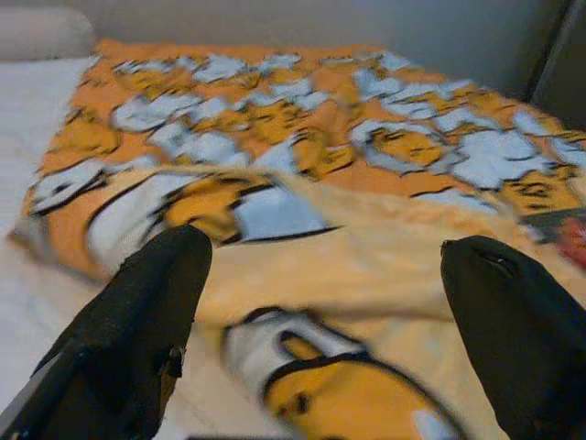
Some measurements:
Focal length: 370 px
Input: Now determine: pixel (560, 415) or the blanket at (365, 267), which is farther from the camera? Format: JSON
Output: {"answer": "blanket at (365, 267)"}
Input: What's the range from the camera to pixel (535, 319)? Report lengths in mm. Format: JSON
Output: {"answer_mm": 66}
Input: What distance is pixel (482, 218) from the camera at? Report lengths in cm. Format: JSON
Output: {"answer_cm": 36.5}
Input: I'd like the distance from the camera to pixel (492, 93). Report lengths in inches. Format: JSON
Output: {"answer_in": 32.3}
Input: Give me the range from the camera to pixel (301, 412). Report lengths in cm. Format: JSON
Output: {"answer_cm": 19.7}
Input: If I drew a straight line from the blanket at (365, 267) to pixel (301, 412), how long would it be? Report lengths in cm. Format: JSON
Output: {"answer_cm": 9.1}
